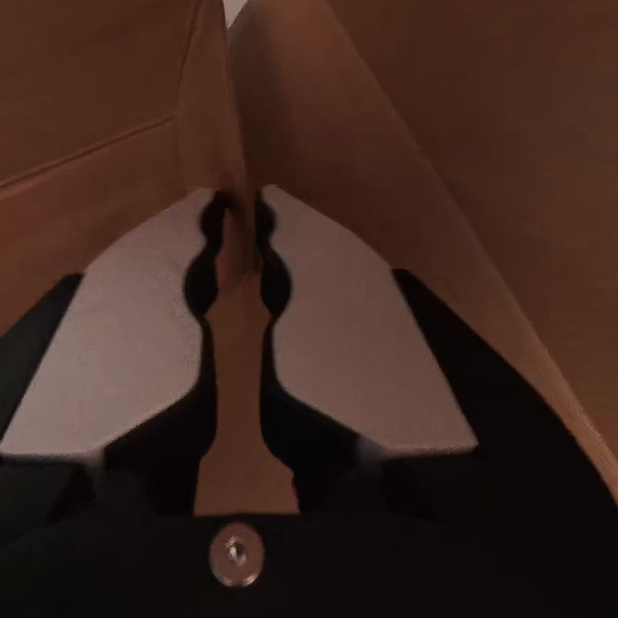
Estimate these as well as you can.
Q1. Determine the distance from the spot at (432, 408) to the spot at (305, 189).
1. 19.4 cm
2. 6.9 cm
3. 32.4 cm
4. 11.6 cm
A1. 4.

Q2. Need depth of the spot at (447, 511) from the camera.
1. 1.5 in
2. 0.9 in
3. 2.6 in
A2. 3.

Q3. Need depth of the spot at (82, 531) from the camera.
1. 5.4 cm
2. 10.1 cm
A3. 1.

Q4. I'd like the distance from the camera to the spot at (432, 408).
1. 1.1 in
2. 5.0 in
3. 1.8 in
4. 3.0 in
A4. 4.

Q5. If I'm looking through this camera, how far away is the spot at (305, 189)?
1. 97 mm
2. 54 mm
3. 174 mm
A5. 3.

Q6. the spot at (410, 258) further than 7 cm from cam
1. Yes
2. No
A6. 1.

